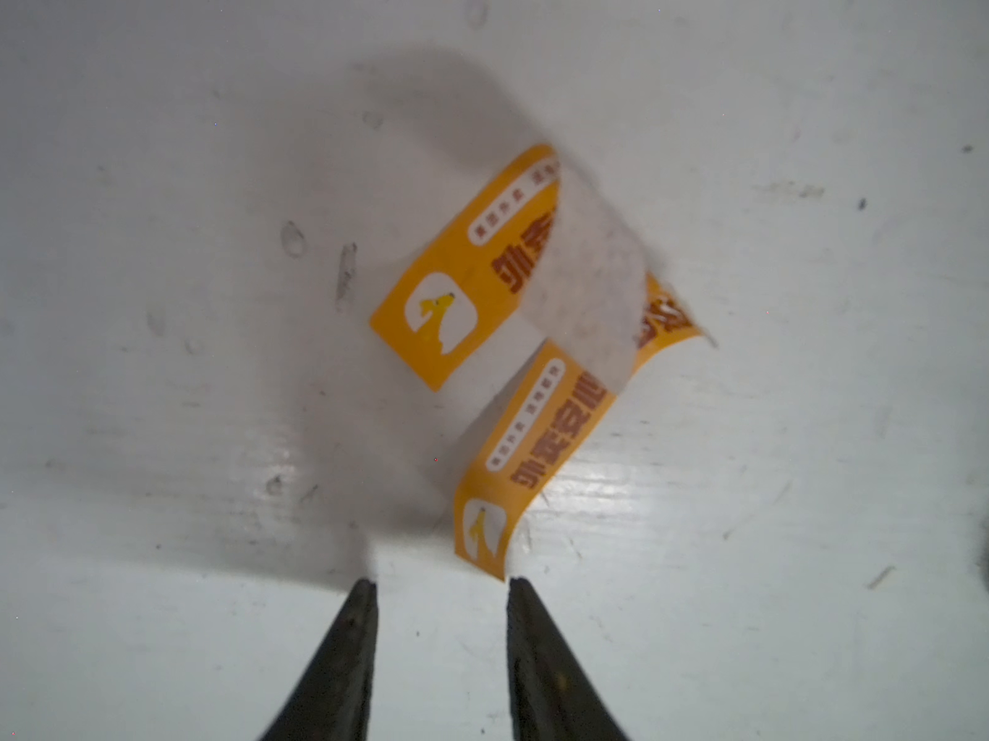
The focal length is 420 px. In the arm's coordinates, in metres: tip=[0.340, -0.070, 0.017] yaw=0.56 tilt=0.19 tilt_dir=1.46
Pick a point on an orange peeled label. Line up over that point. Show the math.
Orange peeled label: at (476, 283)
Spot straight below the gripper: (437, 578)
Gap right in the image ≈ 0.007 m
Gap up in the image ≈ 0.066 m
Image right, in the arm's axes = (cos(yaw), sin(yaw)) = (cos(0.56), sin(0.56)) = (0.847, 0.531)
Image up, in the arm's axes = (-sin(yaw), cos(yaw)) = (-0.531, 0.847)
Move = gap right × image right + gap up × image up = 0.007 × (0.847, 0.531) + 0.066 × (-0.531, 0.847) = (-0.029, 0.060) m
Target = tip + move = (0.340, -0.070) + (-0.029, 0.060) = (0.311, -0.010) m
Distance to move = √((-0.029)² + 0.060²) = 0.067 m
Lined up before the move (within 0.02 m)? 0.067 ≥ 0.02, so no
